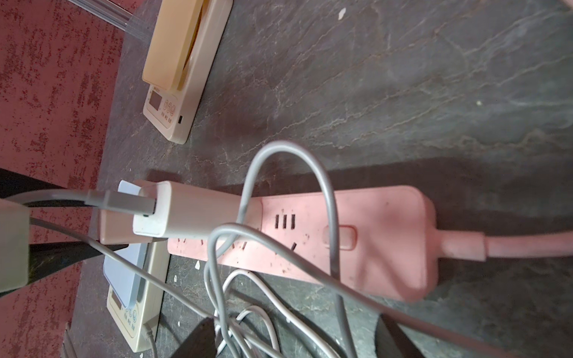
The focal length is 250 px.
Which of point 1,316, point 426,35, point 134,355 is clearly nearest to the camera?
point 426,35

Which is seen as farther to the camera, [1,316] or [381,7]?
[1,316]

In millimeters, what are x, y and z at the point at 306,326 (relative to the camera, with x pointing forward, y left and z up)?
(156, -13, -87)

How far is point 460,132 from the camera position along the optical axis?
0.390 feet

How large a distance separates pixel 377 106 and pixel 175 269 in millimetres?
261

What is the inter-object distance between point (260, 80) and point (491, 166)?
0.186 metres

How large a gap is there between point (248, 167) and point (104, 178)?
1.632 feet

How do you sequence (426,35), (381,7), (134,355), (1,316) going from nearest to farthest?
(426,35) → (381,7) → (134,355) → (1,316)

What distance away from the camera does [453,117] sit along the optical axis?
0.122m

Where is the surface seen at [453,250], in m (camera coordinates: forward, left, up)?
(0.098, -0.066, -0.027)

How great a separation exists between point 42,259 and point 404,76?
0.239m

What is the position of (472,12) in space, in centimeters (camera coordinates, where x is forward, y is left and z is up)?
(12.5, -9.1, 7.6)

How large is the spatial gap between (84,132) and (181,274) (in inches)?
22.33

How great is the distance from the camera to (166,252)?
0.293 meters

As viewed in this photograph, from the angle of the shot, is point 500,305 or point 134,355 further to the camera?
point 134,355

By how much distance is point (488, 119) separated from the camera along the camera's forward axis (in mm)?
113

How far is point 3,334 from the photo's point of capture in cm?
53.0

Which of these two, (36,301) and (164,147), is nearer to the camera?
(164,147)

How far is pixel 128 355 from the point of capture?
13.15 inches

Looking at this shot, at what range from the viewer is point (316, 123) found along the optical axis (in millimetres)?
181

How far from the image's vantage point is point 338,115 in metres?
0.169

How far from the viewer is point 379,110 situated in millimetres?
150

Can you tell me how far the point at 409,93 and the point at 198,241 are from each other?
0.588ft
